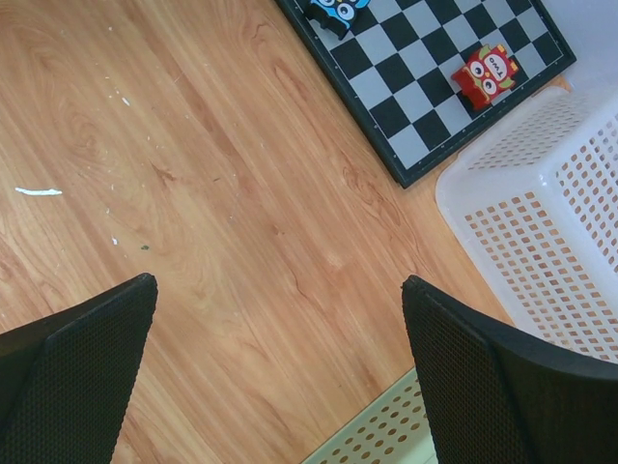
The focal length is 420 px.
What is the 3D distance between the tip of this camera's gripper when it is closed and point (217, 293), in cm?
23.2

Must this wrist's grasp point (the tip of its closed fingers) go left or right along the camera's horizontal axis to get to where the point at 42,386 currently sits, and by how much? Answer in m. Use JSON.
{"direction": "left", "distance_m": 0.043}

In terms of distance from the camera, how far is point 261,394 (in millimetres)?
367

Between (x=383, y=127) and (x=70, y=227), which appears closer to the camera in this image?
(x=70, y=227)

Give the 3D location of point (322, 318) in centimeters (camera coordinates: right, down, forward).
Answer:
(1.2, 8.2, 39.6)

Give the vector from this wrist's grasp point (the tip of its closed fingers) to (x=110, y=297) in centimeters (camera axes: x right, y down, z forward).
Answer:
(-4.5, 0.0, -3.4)

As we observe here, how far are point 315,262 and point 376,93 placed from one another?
7.24 inches

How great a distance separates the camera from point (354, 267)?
414 millimetres

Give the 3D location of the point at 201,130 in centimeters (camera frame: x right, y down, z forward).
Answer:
(-10.0, -9.5, 38.3)

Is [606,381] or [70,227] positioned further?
[70,227]

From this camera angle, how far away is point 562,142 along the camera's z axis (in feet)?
1.30

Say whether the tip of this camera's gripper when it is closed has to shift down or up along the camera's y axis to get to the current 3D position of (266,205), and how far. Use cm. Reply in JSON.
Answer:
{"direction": "up", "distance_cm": 4.4}

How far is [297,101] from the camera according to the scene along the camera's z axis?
419 mm

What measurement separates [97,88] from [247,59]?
0.469 feet

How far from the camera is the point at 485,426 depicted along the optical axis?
3.42 inches

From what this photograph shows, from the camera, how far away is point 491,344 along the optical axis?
0.09 meters

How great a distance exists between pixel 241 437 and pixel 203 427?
35mm

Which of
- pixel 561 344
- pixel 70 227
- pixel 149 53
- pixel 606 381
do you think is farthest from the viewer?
pixel 561 344

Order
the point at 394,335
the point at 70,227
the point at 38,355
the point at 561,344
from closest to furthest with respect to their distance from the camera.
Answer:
1. the point at 38,355
2. the point at 70,227
3. the point at 394,335
4. the point at 561,344

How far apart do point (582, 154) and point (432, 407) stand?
1.228 feet

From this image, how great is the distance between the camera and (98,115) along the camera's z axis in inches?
13.96

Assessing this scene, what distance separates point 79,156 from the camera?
34.5 cm

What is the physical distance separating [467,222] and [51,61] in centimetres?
42.8

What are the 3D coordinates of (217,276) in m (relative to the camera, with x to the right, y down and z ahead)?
(-0.082, 0.040, 0.369)

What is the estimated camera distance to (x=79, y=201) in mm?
340

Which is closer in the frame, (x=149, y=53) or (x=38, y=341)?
(x=38, y=341)

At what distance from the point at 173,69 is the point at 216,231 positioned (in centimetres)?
15.8
